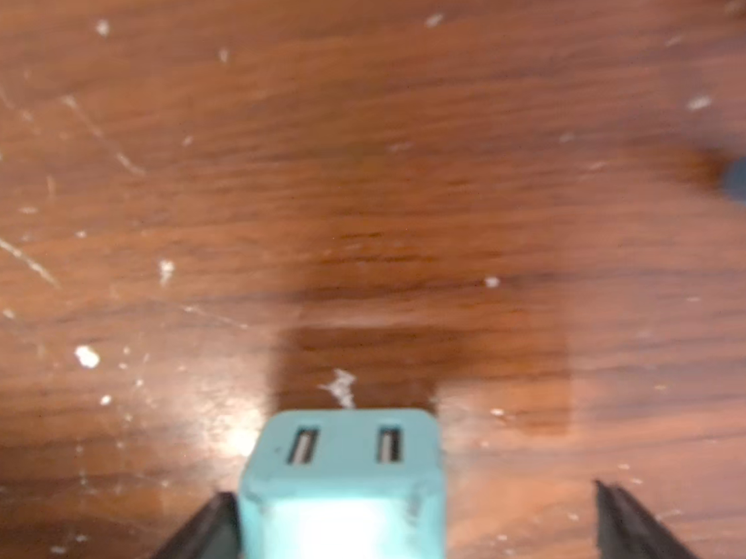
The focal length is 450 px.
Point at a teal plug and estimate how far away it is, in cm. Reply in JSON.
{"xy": [342, 487], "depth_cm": 7.7}
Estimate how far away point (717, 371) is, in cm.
10.7
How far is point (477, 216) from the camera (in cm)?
9.5
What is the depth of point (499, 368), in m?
0.106
